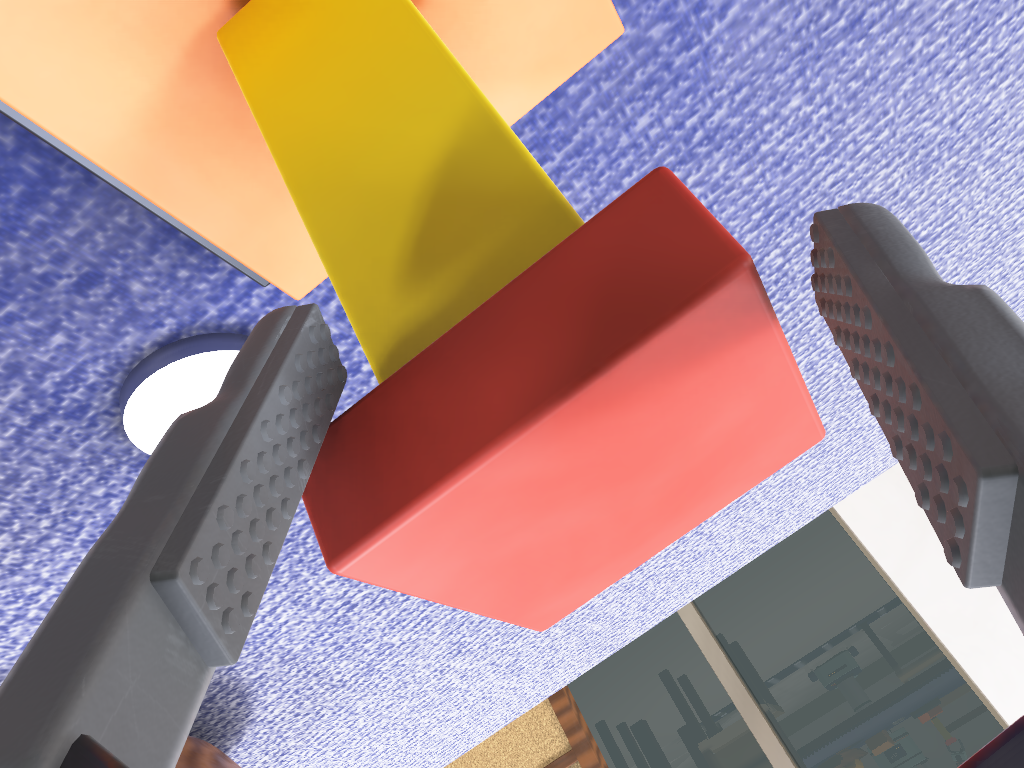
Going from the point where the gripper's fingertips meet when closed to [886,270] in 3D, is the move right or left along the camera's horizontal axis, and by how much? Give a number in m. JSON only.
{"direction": "right", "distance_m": 0.039}

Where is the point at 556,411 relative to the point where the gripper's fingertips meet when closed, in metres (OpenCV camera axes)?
(-0.002, 0.018, -0.013)

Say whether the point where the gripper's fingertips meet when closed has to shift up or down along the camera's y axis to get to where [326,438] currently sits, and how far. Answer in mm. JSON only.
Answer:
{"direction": "down", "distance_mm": 23}

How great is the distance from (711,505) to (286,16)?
0.169m

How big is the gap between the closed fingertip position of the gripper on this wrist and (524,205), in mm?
31

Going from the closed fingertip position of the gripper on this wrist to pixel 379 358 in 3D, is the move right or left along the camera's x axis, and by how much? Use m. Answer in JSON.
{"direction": "left", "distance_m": 0.034}

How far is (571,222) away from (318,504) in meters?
0.067

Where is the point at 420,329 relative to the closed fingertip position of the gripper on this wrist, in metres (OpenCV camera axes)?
(-0.026, 0.003, 0.023)

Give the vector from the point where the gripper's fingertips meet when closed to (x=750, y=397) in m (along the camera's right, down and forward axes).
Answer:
(0.035, 0.016, 0.012)

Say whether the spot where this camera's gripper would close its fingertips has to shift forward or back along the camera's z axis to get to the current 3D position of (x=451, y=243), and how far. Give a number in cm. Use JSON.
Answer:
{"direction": "forward", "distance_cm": 2.8}

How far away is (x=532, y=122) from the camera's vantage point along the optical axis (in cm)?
43.7

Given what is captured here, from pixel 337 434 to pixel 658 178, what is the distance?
0.218 feet

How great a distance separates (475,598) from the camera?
0.159 meters

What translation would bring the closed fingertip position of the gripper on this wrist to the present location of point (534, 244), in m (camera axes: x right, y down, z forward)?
(-0.004, -0.012, 0.018)

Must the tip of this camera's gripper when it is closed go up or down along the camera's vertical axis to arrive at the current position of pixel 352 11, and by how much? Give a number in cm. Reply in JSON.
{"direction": "up", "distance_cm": 8.1}

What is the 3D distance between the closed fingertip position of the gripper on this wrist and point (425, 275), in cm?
3.8

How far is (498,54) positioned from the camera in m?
0.296

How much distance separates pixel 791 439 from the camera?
0.557ft

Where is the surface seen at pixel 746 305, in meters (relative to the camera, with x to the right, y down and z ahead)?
(0.035, -0.012, 0.122)

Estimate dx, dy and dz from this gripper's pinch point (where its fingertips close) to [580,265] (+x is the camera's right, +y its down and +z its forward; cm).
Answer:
(0.3, -0.4, -0.7)
